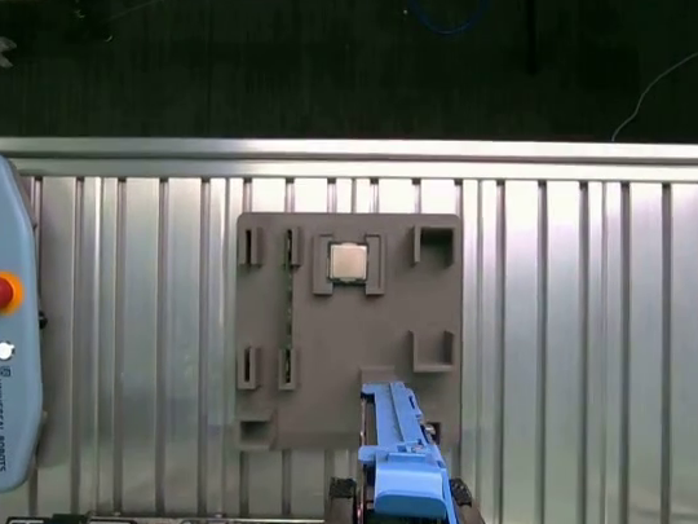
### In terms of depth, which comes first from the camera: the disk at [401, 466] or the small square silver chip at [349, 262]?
the disk

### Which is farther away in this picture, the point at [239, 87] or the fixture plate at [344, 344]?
the point at [239, 87]

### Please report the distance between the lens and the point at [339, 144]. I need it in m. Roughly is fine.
approx. 0.48 m

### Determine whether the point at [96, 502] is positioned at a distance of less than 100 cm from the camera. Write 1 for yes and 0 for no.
1

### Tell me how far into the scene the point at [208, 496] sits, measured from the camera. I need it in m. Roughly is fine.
approx. 0.47 m

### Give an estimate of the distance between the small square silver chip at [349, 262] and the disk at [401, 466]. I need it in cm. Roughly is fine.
approx. 33 cm

